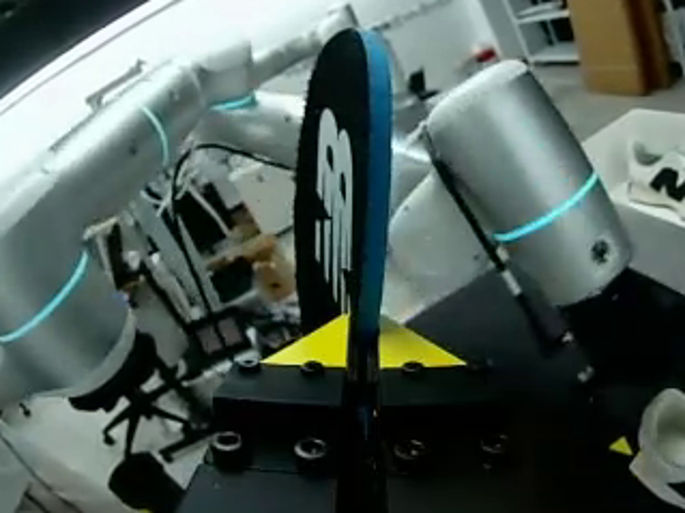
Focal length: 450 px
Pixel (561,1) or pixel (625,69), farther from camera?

Pixel (561,1), I'd say.

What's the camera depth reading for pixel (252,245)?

The camera is 10.7ft from pixel (252,245).

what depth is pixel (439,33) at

About 14.8ft.

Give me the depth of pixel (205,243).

Roughly 14.4ft from the viewpoint.

